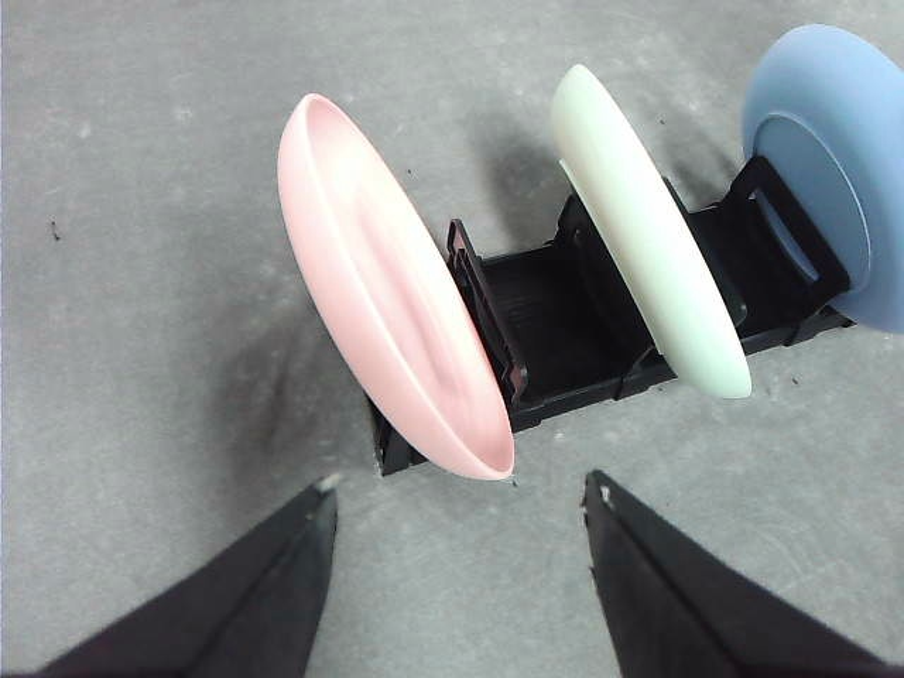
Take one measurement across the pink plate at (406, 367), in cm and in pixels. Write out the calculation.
Actual span ~ 16.1 cm
Opposite edges: (294, 112), (476, 477)
Apparent span = sqrt((476 - 294)**2 + (477 - 112)**2) = 408 px
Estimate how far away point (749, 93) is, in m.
0.421
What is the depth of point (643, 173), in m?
0.264
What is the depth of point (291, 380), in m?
0.387
